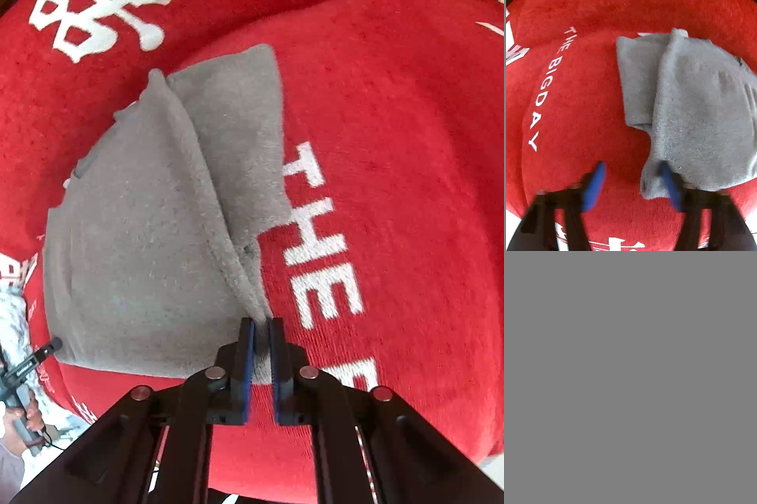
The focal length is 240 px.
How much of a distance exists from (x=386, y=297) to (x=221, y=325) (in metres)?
0.085

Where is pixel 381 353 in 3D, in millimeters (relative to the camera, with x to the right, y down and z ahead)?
(62, 48, 96)

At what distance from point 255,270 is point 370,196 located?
0.068 m

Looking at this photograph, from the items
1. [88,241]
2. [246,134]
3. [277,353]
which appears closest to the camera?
[277,353]

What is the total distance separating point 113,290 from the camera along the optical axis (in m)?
0.168

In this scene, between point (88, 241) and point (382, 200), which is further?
point (88, 241)

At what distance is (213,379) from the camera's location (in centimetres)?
7.0

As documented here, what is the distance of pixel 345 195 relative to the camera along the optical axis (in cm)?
10.9

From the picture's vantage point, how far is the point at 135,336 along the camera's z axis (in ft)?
0.512

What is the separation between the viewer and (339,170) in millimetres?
111

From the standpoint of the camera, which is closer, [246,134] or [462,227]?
[462,227]

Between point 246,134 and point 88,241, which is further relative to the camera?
point 88,241

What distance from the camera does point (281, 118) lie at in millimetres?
121

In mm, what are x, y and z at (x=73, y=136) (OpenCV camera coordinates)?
(-225, -147, 214)

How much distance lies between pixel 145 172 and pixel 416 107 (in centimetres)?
18.2

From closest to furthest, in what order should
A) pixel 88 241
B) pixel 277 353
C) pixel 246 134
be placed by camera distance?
pixel 277 353 → pixel 246 134 → pixel 88 241

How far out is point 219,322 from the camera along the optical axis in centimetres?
12.6

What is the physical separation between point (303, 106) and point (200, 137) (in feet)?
0.213

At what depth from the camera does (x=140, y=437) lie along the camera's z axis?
4.8 cm

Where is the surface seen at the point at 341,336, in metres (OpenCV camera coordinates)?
(0.042, 0.040, 0.105)

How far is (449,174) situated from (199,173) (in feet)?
0.455

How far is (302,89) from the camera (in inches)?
4.74

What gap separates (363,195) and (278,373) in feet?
0.288
